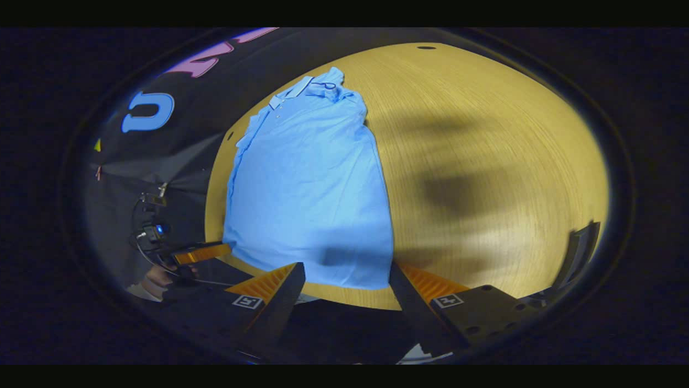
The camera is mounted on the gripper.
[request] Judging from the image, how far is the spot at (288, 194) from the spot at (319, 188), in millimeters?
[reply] 68
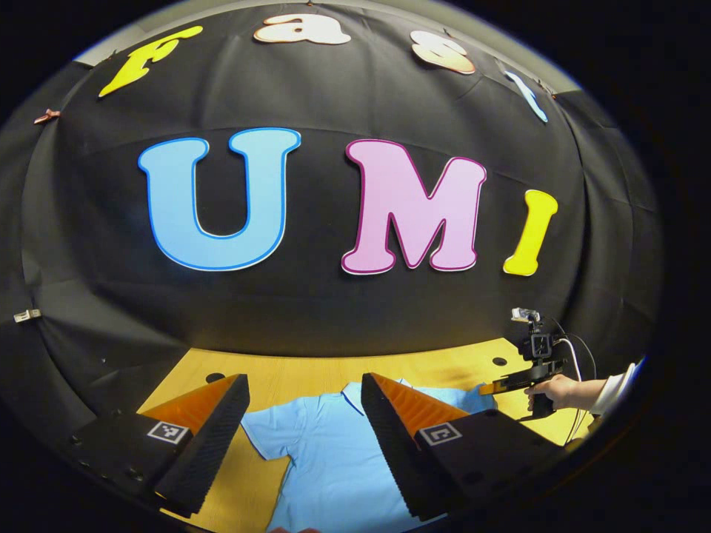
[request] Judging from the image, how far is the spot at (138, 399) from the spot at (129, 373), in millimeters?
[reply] 105
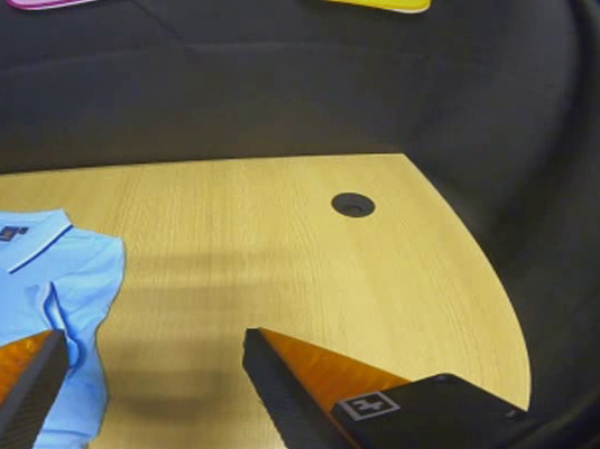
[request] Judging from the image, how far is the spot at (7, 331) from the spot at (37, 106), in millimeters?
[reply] 344
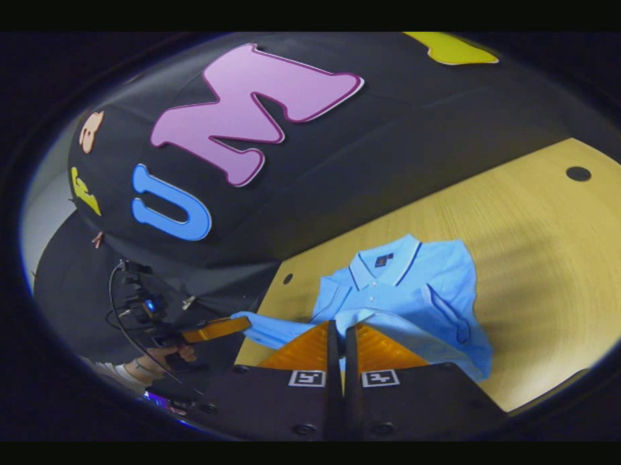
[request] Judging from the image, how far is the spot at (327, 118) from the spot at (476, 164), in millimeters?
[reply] 332
